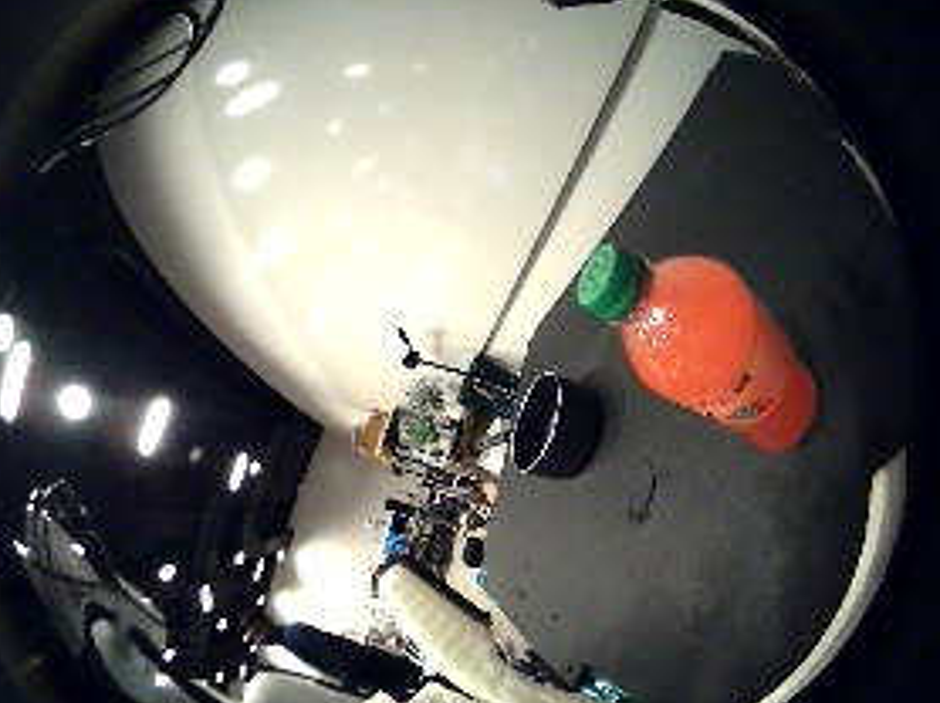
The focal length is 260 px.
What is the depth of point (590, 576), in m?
0.286
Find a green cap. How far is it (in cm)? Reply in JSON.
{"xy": [610, 282], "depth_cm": 8.7}
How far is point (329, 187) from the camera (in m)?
0.680
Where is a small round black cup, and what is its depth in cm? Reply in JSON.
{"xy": [556, 427], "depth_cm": 39.0}
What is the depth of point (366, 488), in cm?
641.4
